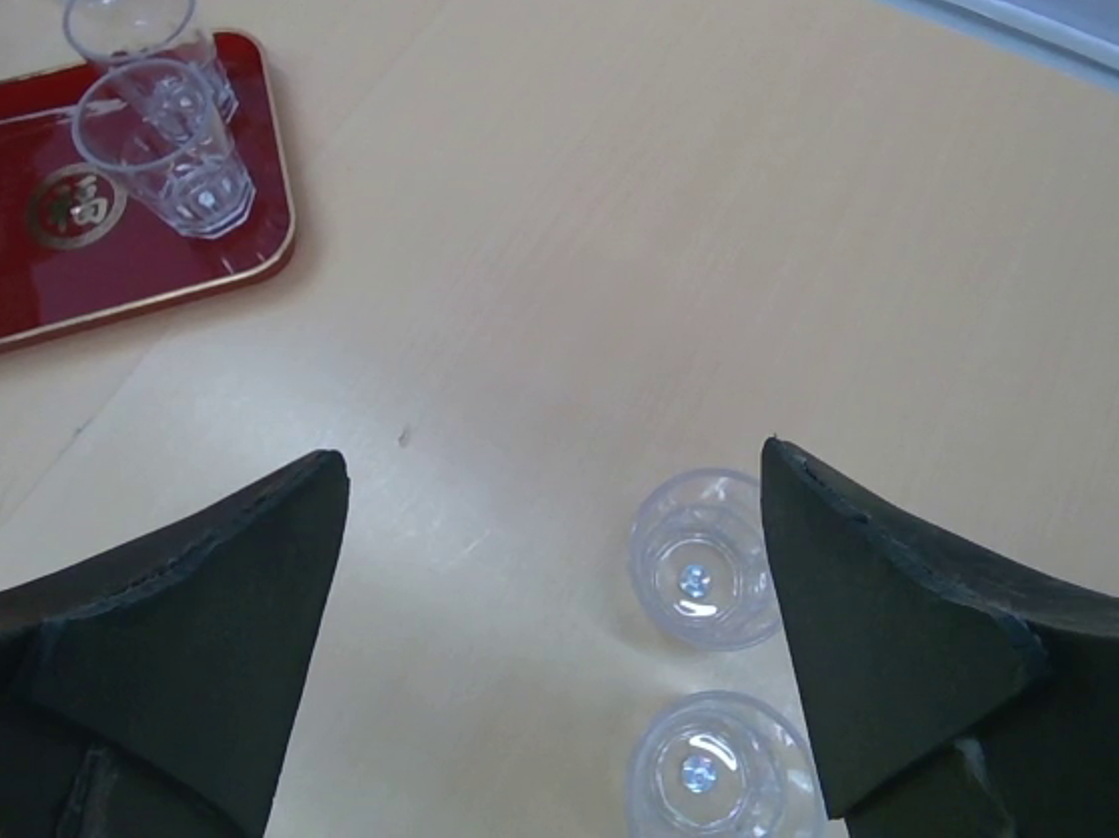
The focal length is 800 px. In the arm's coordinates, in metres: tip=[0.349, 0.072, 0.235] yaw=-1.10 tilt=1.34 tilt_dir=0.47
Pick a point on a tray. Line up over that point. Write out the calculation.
Tray: at (47, 255)
Going straight down, the gripper lands at: (575, 628)
Error right in the image ~ -0.276 m
Error up in the image ~ 0.187 m
Image right, in the arm's axes = (cos(yaw), sin(yaw)) = (cos(-1.10), sin(-1.10)) = (0.454, -0.891)
Image up, in the arm's axes = (-sin(yaw), cos(yaw)) = (0.891, 0.454)
Move = error right * image right + error up * image up = -0.276 * (0.454, -0.891) + 0.187 * (0.891, 0.454) = (0.041, 0.331) m
Target = tip + move = (0.349, 0.072) + (0.041, 0.331) = (0.390, 0.403) m
Distance to move = sqrt(0.041**2 + 0.331**2) = 0.334 m
Lined up before the move (within 0.02 m)? 0.334 >= 0.02, so no
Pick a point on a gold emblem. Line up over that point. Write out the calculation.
Gold emblem: at (79, 205)
Going straight down, the gripper lands at: (575, 628)
Error right in the image ~ -0.266 m
Error up in the image ~ 0.217 m
Image right, in the arm's axes = (cos(yaw), sin(yaw)) = (cos(-1.10), sin(-1.10)) = (0.454, -0.891)
Image up, in the arm's axes = (-sin(yaw), cos(yaw)) = (0.891, 0.454)
Move = error right * image right + error up * image up = -0.266 * (0.454, -0.891) + 0.217 * (0.891, 0.454) = (0.073, 0.336) m
Target = tip + move = (0.349, 0.072) + (0.073, 0.336) = (0.422, 0.408) m
Distance to move = sqrt(0.073**2 + 0.336**2) = 0.344 m
Lined up before the move (within 0.02 m)? 0.344 >= 0.02, so no
